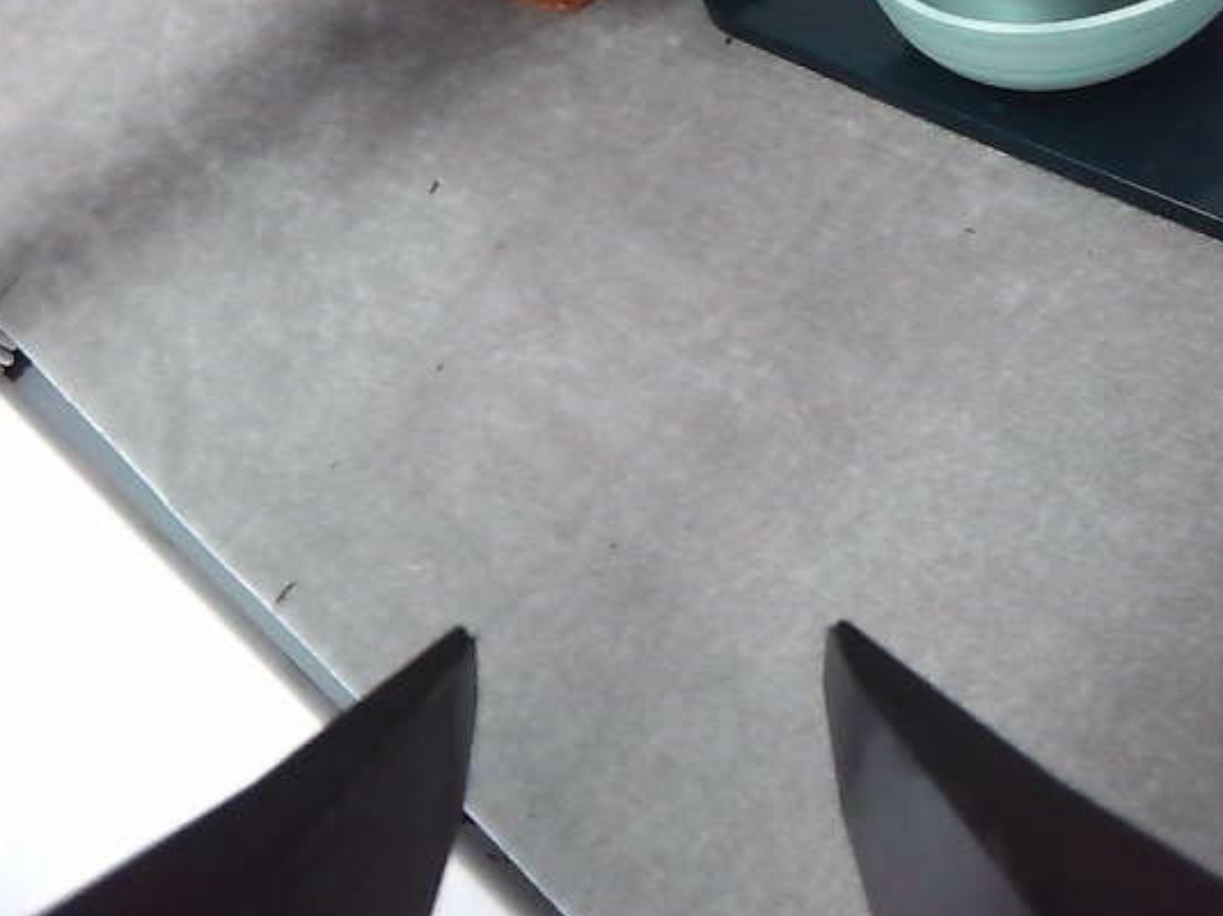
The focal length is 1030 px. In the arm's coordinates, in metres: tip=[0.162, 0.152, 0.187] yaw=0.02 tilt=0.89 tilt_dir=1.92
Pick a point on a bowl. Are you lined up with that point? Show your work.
Bowl: at (1086, 26)
Spot straight below the gripper: (888, 802)
Offset right in the image ≈ 0.077 m
Offset up in the image ≈ 0.178 m
Image right, in the arm's axes = (cos(yaw), sin(yaw)) = (cos(0.02), sin(0.02)) = (1.000, 0.020)
Image up, in the arm's axes = (-sin(yaw), cos(yaw)) = (-0.020, 1.000)
Move = offset right × image right + offset up × image up = 0.077 × (1.000, 0.020) + 0.178 × (-0.020, 1.000) = (0.073, 0.180) m
Target = tip + move = (0.162, 0.152) + (0.073, 0.180) = (0.235, 0.332) m
Length of the move = √(0.073² + 0.180²) = 0.194 m
Lined up (within 0.02 m)? 0.194 ≥ 0.02, so no
